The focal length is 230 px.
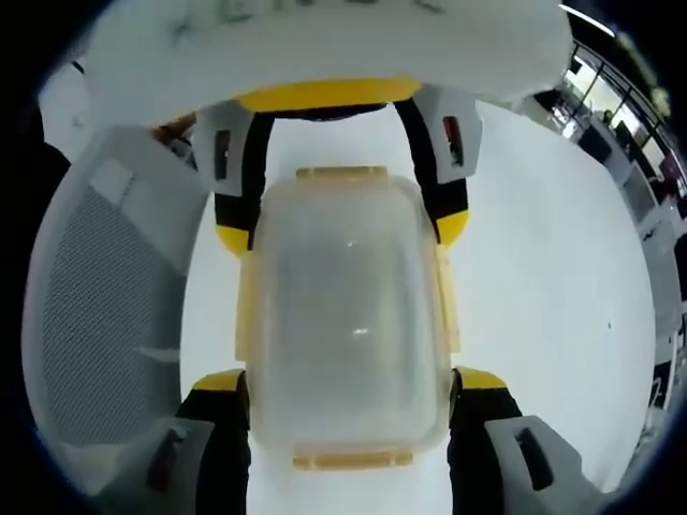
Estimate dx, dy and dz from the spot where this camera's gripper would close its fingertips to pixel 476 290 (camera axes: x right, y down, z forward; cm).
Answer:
(11.3, -3.0, 6.6)

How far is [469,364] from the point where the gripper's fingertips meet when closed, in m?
0.113

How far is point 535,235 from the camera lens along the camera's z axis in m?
0.219

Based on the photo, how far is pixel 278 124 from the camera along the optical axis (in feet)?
0.909

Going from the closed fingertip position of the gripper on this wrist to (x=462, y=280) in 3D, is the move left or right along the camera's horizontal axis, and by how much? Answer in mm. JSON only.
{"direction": "right", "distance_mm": 98}

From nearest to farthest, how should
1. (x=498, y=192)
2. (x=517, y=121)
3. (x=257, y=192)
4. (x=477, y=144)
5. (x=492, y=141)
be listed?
(x=477, y=144) < (x=257, y=192) < (x=498, y=192) < (x=492, y=141) < (x=517, y=121)

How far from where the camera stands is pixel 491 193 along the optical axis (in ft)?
0.781

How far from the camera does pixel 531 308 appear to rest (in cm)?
18.5

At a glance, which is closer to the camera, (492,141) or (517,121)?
(492,141)

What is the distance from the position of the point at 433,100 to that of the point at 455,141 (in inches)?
0.87

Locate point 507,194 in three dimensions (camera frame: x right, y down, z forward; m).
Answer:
(0.215, -0.093, 0.240)

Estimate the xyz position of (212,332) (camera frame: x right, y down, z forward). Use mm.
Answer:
(-125, 63, 177)

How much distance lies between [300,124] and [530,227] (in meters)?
0.346

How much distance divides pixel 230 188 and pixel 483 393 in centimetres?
14.2

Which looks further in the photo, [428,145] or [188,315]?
[188,315]

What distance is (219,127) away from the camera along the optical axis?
0.064 meters

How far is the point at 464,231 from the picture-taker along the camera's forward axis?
21.6cm

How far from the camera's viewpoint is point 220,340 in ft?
0.572

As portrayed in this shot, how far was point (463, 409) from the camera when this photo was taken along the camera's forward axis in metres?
0.066

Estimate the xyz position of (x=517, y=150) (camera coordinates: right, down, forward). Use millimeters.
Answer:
(307, -203, 284)

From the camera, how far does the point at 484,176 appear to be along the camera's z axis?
0.816ft

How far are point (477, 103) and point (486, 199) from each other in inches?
11.99

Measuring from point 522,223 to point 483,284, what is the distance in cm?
11.8

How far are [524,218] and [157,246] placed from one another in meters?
0.444

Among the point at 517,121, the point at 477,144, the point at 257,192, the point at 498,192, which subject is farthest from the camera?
the point at 517,121

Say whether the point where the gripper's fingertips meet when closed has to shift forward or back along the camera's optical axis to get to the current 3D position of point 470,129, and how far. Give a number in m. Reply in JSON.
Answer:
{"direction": "back", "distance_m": 0.059}
